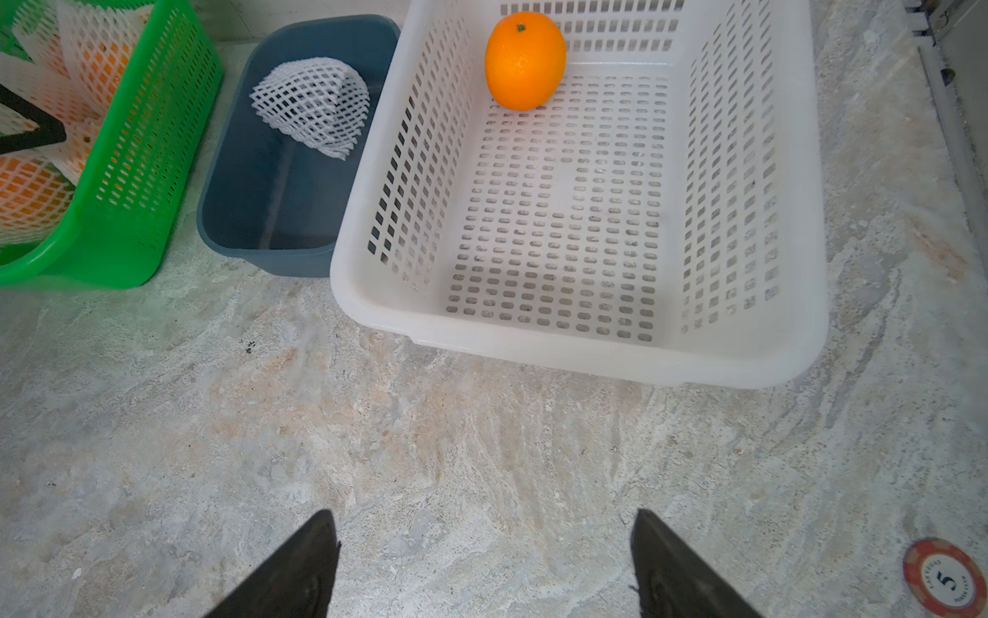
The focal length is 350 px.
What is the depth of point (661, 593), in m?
0.079
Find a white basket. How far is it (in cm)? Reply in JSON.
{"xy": [598, 235], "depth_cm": 30.2}
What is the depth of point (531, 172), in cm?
33.0
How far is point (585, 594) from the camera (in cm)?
23.7
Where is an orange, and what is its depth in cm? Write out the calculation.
Location: (526, 46)
Endpoints: (485, 61), (566, 61)
Size in the image = 566 − 485 = 81 px
Physical size ≈ 7.4 cm
Depth = focal length × physical size ÷ size in the image = 350 × 7.4 ÷ 81 = 32.0 cm
